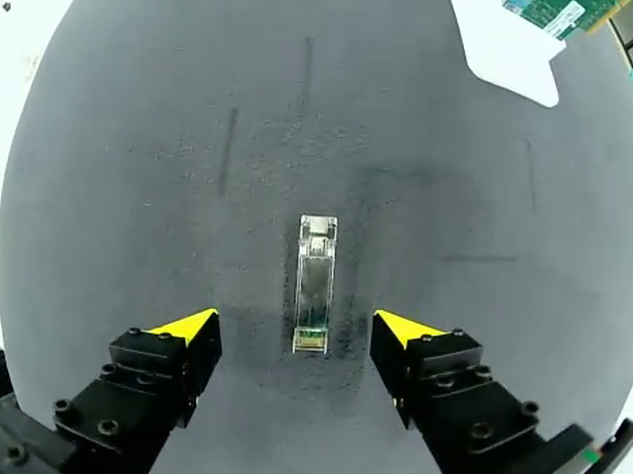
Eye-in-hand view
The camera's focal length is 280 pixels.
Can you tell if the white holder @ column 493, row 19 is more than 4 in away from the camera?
Yes
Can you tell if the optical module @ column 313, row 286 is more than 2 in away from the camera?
Yes
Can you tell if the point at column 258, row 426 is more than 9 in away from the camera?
No
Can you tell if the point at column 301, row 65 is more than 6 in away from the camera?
No
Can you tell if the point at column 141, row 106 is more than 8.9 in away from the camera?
No
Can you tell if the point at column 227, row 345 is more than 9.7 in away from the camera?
No
